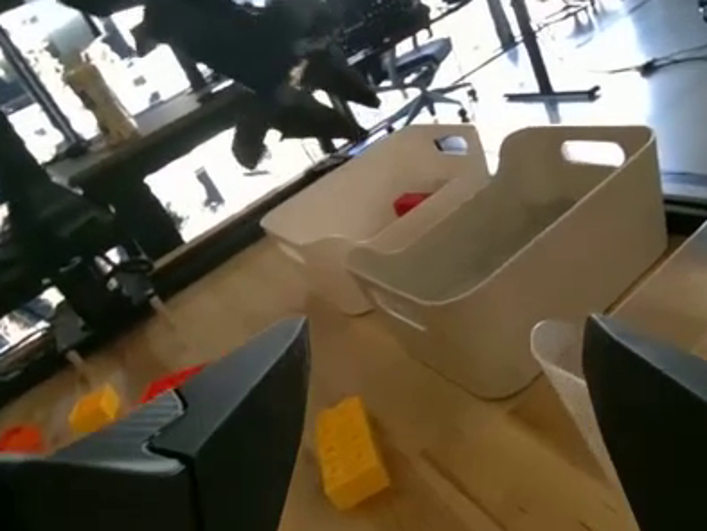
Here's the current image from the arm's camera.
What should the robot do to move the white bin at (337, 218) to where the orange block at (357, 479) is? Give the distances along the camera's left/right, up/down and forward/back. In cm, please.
right: 4.0, then down: 15.1, then back: 28.2
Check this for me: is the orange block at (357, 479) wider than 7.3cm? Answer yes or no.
No
